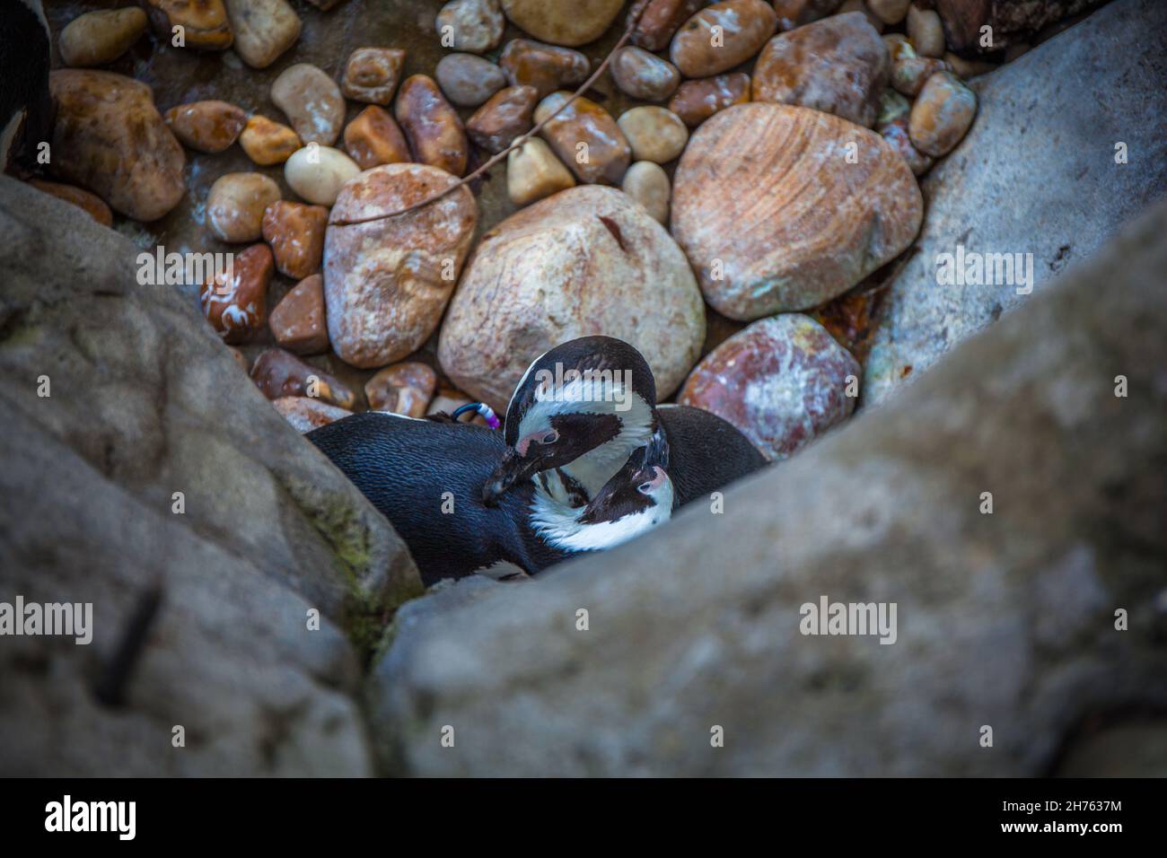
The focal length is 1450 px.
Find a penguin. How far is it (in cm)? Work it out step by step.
Pixel: (456, 509)
Endpoints: (306, 435), (666, 520)
Apparent span = √((666 − 306)² + (520 − 435)²) = 370 px
Physical span ≈ 36.7 cm
Depth = focal length × physical span / apparent span = 1450 × 36.7 / 370 = 143.8 cm
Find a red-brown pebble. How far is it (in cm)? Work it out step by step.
Pixel: (240, 295)
Endpoints: (223, 341), (261, 244)
Apparent span = √((261 − 223)² + (341 − 244)²) = 104 px
Physical span ≈ 12.2 cm
Depth = focal length × physical span / apparent span = 1450 × 12.2 / 104 = 170.1 cm
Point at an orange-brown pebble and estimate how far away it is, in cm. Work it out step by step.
Pixel: (298, 380)
Endpoints: (252, 364), (356, 398)
Apparent span = √((356 − 252)² + (398 − 364)²) = 109 px
Physical span ≈ 12.6 cm
Depth = focal length × physical span / apparent span = 1450 × 12.6 / 109 = 167.6 cm
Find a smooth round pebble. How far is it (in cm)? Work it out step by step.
Pixel: (100, 36)
Endpoints: (61, 53), (144, 18)
Apparent span = √((144 − 61)² + (53 − 18)²) = 90 px
Physical span ≈ 10.6 cm
Depth = focal length × physical span / apparent span = 1450 × 10.6 / 90 = 170.8 cm
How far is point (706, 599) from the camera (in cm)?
93.9
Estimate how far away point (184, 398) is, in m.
1.089
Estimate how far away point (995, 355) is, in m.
0.943
